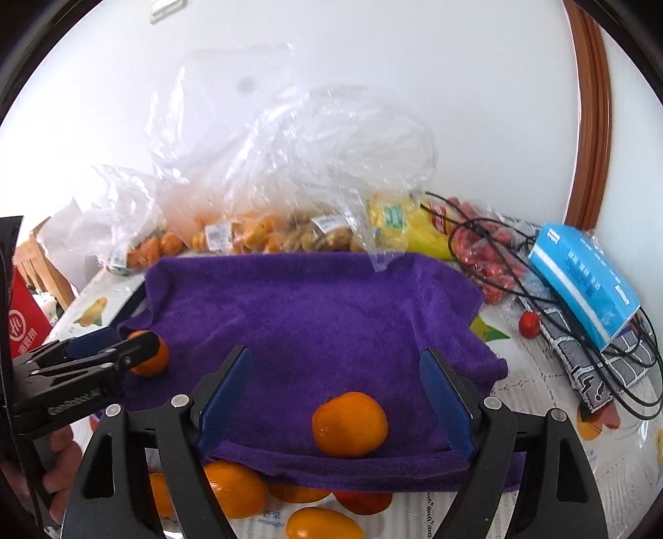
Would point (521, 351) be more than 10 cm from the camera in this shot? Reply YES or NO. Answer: YES
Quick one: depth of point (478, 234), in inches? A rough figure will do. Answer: 11 in
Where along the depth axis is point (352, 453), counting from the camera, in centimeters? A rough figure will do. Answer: 11 cm
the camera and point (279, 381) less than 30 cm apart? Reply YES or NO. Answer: YES
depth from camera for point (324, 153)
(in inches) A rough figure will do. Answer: 9 in
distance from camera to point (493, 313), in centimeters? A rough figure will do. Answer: 23 cm
